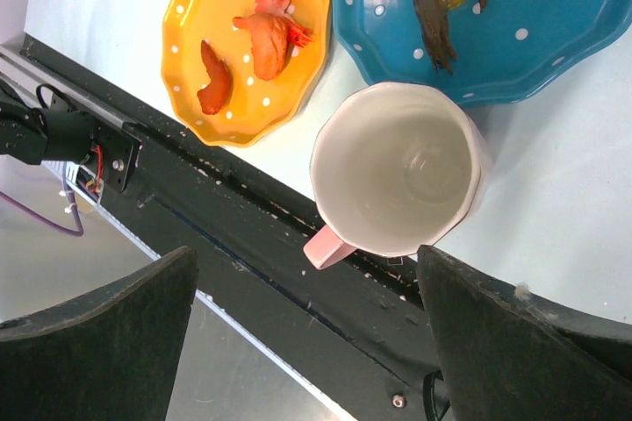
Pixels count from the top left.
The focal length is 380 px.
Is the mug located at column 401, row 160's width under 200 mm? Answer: Yes
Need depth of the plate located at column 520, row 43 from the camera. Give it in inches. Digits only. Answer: 9.2
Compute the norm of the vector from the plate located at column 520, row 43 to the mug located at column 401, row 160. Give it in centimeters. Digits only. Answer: 10.1
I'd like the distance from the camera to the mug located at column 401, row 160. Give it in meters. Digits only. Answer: 0.261
